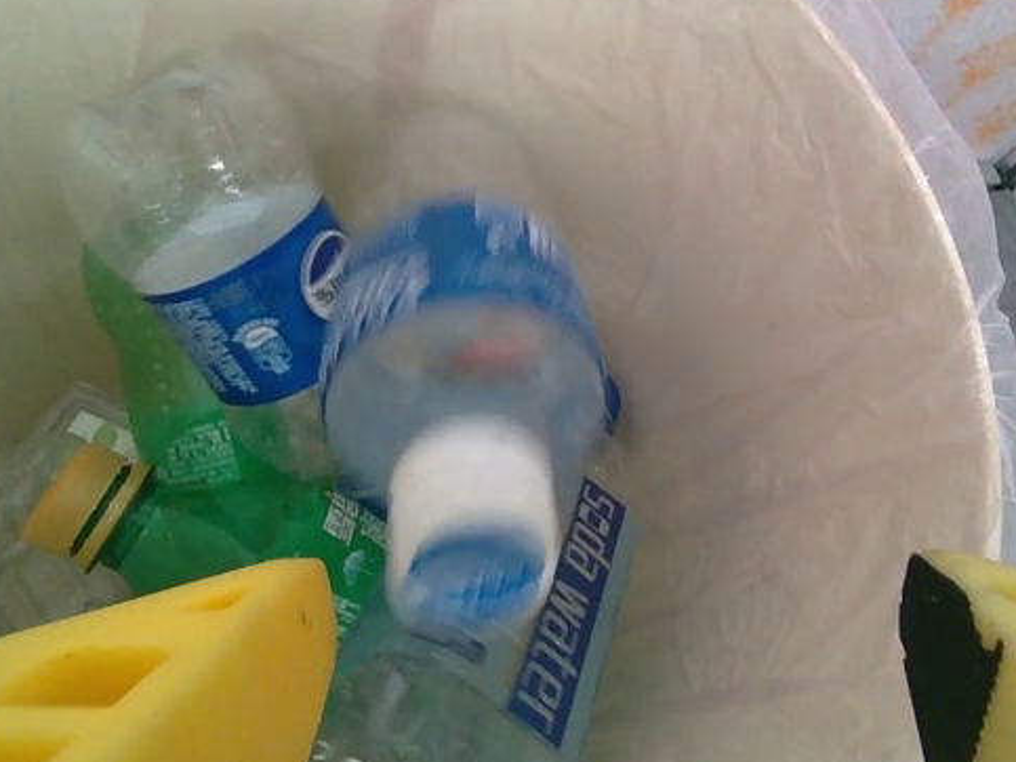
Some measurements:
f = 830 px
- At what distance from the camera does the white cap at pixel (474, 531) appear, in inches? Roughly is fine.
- around 6 inches
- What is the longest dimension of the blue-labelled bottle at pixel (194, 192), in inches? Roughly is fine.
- around 5 inches
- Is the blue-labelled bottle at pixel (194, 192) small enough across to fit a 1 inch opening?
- no
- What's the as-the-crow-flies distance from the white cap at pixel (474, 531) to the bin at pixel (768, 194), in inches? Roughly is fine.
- around 4 inches
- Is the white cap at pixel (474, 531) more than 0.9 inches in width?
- yes
